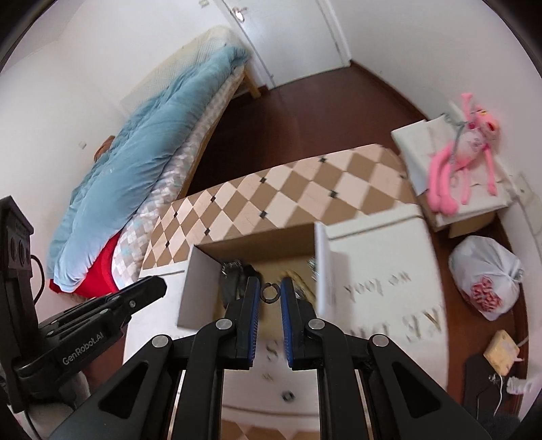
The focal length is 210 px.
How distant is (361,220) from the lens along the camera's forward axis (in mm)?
269

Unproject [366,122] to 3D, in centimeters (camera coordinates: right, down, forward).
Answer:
(57.9, -64.3, 103.3)

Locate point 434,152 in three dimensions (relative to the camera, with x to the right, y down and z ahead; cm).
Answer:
(57.1, -26.9, 51.3)

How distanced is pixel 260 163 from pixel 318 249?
1.105m

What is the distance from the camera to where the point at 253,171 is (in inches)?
47.23

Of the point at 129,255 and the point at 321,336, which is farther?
the point at 129,255

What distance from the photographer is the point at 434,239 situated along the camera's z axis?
0.576m

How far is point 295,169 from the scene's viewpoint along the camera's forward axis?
37.5cm

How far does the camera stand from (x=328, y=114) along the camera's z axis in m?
1.215

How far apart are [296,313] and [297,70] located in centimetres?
234.8

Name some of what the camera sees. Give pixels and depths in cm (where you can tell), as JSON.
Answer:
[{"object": "pink plush toy", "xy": [457, 162]}, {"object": "small black ring", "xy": [270, 293]}, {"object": "white bag", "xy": [484, 284]}, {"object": "blue duvet", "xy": [142, 152], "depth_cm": 53.8}]

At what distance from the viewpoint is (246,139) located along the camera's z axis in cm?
145.4

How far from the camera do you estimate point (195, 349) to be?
60 millimetres

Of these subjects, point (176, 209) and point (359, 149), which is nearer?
point (359, 149)

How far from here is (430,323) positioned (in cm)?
16.3

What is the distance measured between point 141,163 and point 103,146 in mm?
1651

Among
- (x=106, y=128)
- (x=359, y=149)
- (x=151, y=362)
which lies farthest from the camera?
(x=106, y=128)

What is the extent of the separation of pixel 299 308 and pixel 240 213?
0.993ft
